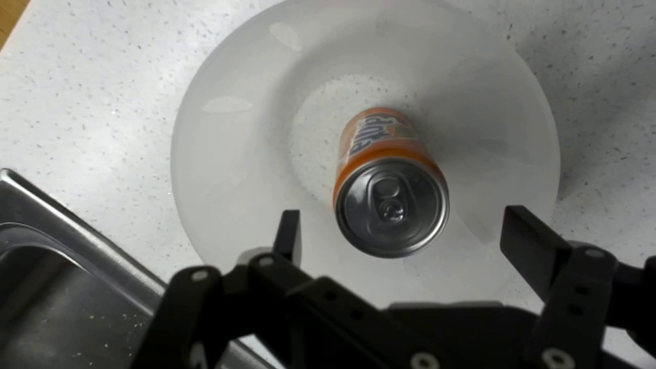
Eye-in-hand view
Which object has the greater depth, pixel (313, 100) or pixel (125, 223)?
Pixel (125, 223)

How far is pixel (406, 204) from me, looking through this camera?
16.5 cm

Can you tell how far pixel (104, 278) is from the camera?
34.3 cm

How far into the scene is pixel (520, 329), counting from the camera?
8.9 cm

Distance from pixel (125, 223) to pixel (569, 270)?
32.6 cm

